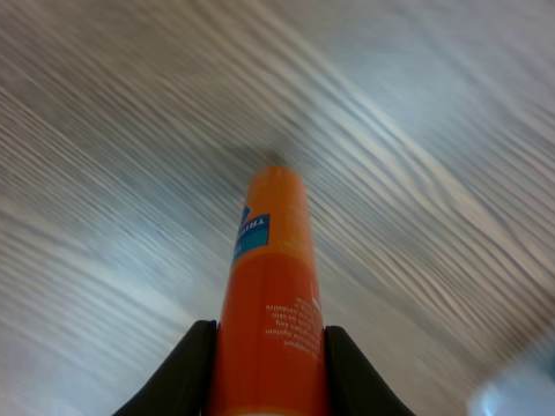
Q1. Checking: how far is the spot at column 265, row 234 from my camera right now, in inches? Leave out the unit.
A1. 4.7

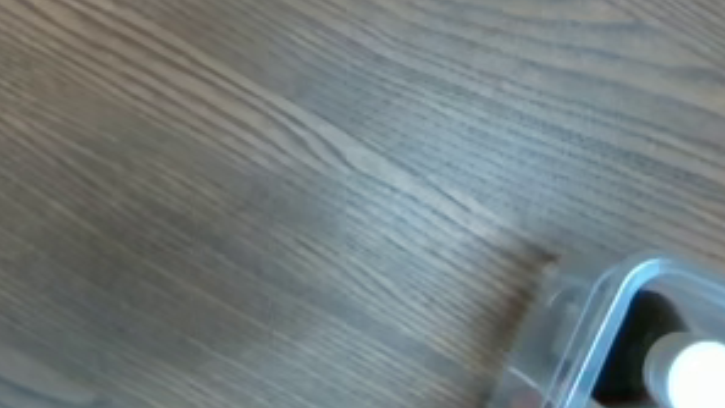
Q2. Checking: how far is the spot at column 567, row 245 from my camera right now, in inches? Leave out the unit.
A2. 15.6

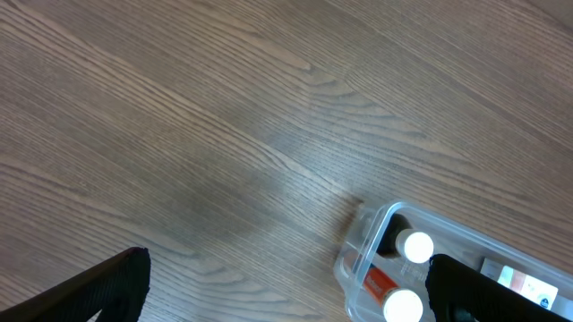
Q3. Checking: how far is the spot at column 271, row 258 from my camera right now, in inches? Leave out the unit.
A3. 14.8

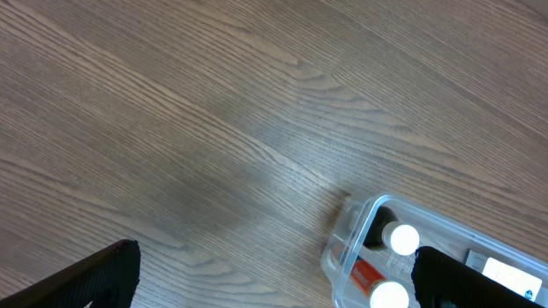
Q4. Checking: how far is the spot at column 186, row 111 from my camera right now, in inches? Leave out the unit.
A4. 14.5

